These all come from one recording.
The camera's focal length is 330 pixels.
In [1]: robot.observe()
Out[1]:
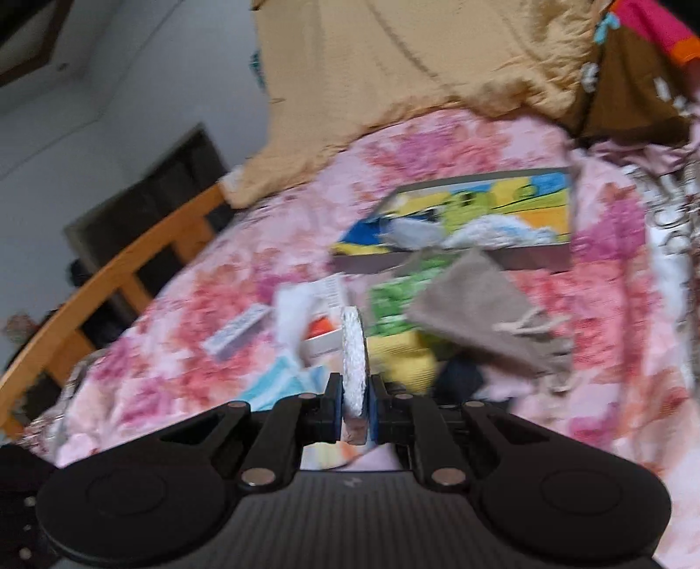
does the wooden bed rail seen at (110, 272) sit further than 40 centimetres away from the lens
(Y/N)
Y.

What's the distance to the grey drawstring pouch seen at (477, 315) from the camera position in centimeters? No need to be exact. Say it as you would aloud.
Twenty-seven centimetres.

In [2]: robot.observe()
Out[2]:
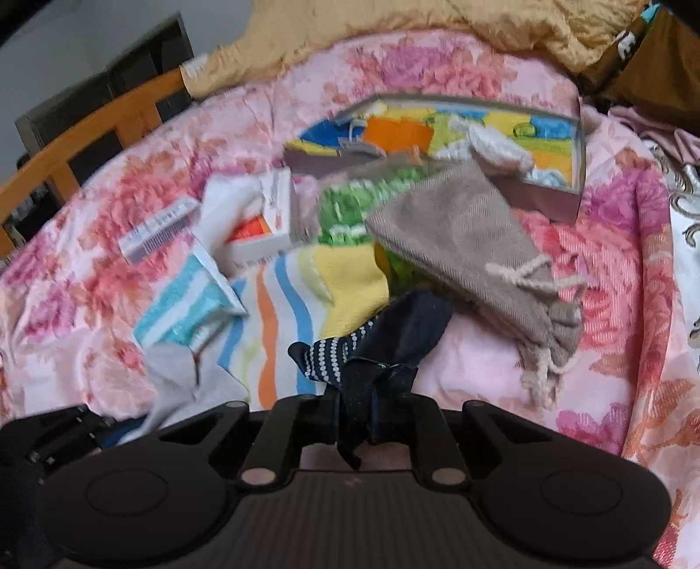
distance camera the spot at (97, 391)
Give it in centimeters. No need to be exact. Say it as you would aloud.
Nineteen centimetres.

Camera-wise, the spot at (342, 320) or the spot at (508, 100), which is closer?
The spot at (342, 320).

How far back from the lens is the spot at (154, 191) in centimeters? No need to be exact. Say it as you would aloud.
Thirty-seven centimetres.

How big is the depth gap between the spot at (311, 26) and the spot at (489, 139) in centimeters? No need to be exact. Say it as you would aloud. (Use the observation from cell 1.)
Twenty-seven centimetres.

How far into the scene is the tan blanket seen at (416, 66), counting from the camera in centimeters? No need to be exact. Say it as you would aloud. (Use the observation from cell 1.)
Seventy-one centimetres.

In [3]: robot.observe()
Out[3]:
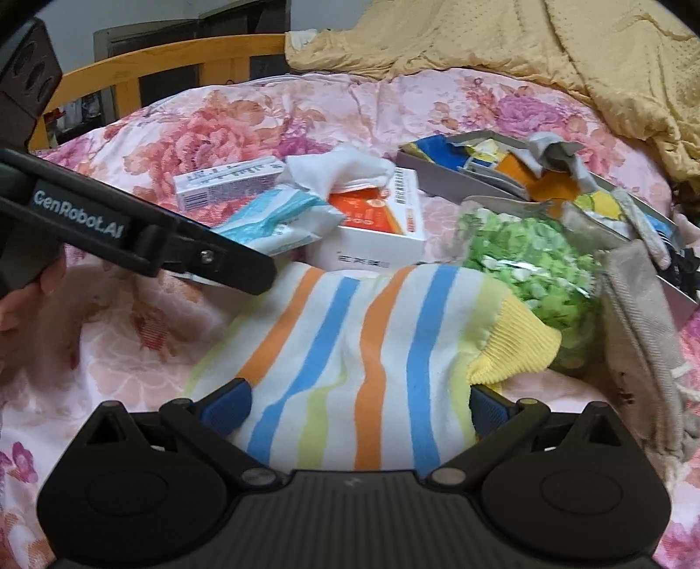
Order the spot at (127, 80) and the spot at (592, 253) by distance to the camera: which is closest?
The spot at (592, 253).

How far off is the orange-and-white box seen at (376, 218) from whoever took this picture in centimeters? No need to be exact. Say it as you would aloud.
Twenty-two centimetres.

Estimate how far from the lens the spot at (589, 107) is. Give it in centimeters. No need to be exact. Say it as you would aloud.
Forty-three centimetres.

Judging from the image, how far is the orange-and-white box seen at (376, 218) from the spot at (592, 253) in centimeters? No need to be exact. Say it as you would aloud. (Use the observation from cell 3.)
Sixteen centimetres.

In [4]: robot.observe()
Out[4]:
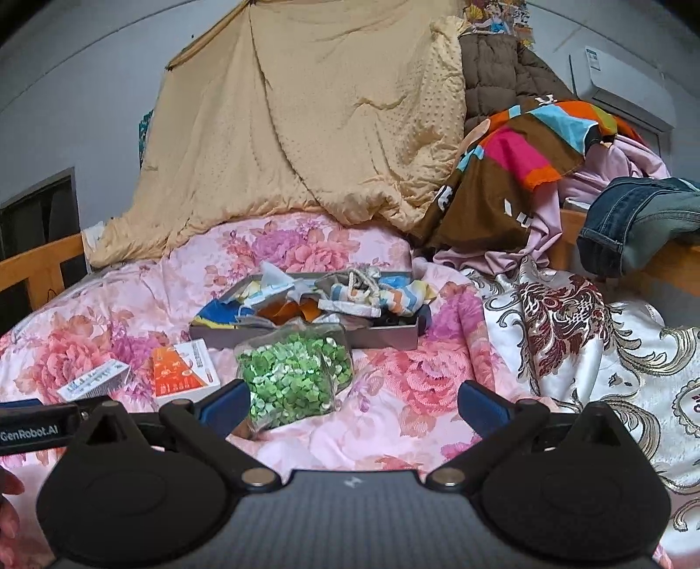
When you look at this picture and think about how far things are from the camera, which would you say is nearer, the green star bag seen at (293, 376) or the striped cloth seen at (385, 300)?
The green star bag.

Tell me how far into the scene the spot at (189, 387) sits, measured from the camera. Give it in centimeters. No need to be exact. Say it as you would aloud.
Thirty-two centimetres.

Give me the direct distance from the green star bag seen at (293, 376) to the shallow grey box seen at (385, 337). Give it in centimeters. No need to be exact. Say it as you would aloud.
Fifteen centimetres.

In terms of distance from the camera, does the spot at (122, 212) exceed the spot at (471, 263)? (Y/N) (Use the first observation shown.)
Y.

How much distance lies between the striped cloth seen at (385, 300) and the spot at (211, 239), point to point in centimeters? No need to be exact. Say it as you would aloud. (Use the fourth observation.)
Fifty-eight centimetres.

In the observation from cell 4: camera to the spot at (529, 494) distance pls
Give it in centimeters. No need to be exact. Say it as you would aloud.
Four centimetres.

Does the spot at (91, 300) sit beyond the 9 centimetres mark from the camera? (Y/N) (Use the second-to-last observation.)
Y.

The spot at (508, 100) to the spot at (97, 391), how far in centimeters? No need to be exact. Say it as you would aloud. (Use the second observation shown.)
Sixty-eight centimetres.

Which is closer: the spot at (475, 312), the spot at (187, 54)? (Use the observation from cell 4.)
The spot at (475, 312).

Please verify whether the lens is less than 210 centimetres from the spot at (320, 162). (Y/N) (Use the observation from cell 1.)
Y.

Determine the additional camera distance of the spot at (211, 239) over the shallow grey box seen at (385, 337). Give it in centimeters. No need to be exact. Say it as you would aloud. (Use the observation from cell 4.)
Thirty-seven centimetres.

